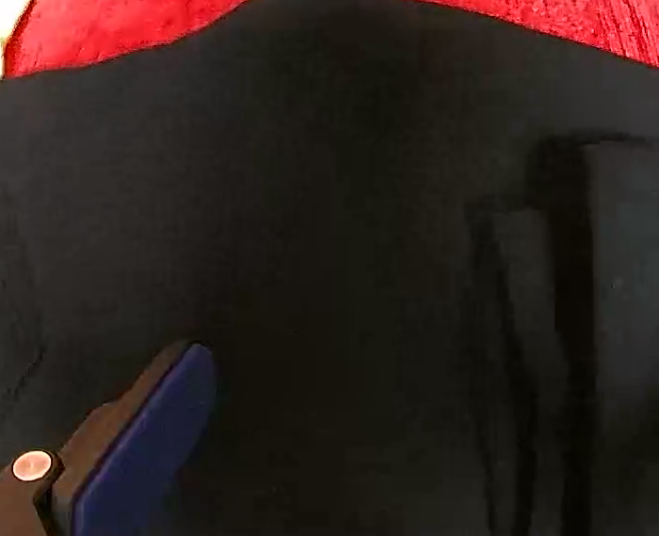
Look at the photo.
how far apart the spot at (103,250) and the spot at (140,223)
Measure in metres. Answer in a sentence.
The spot at (103,250) and the spot at (140,223) sit about 0.013 metres from each other.
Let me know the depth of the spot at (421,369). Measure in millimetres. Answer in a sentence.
Looking through the camera, the spot at (421,369) is about 135 millimetres away.
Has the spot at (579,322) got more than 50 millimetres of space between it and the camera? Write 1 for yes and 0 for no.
1
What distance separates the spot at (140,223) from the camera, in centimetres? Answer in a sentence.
The range from the camera to the spot at (140,223) is 14.1 centimetres.
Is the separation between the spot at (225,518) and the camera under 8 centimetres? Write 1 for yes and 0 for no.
0
